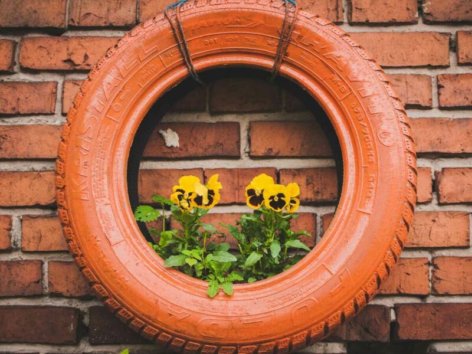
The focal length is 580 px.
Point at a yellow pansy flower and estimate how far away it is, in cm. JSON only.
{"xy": [257, 190], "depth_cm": 81.9}
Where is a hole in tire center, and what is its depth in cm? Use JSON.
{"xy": [239, 146], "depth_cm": 94.4}
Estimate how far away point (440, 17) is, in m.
0.93
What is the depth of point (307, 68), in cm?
84.0
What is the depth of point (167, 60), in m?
0.84
